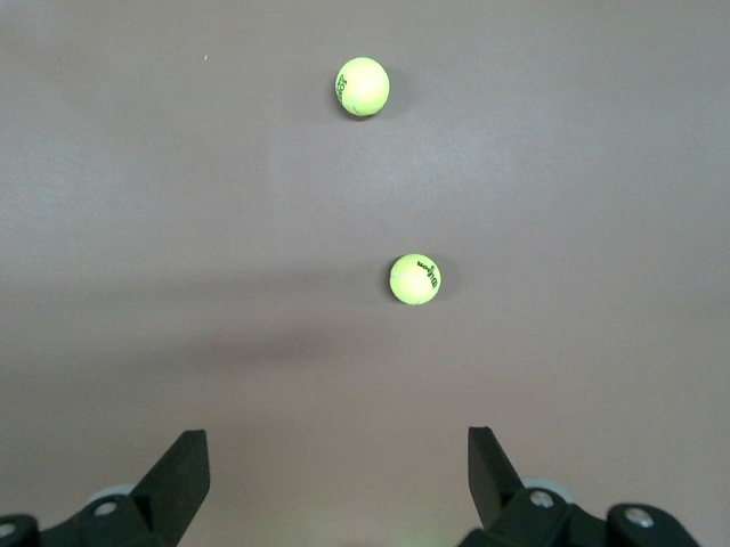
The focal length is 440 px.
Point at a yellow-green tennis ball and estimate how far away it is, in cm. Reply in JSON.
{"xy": [361, 84], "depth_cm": 52.9}
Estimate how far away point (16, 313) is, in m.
0.622
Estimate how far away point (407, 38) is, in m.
0.579
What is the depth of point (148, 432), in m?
0.657
